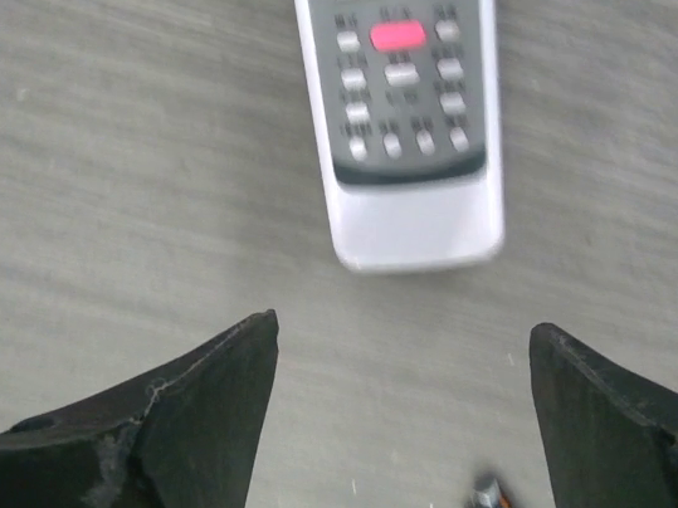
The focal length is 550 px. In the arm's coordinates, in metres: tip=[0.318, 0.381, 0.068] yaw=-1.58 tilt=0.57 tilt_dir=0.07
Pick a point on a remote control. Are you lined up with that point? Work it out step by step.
Remote control: at (395, 22)
Where the gripper would land: (409, 279)
Offset right in the image ≈ -0.004 m
Offset up in the image ≈ 0.081 m
Image right, in the arm's axes = (cos(yaw), sin(yaw)) = (cos(-1.58), sin(-1.58)) = (-0.009, -1.000)
Image up, in the arm's axes = (-sin(yaw), cos(yaw)) = (1.000, -0.009)
Move = offset right × image right + offset up × image up = -0.004 × (-0.009, -1.000) + 0.081 × (1.000, -0.009) = (0.081, 0.003) m
Goal = tip + move = (0.318, 0.381) + (0.081, 0.003) = (0.399, 0.384) m
Distance to move = √(0.081² + 0.003²) = 0.081 m
Lined up (within 0.02 m)? 0.081 ≥ 0.02, so no
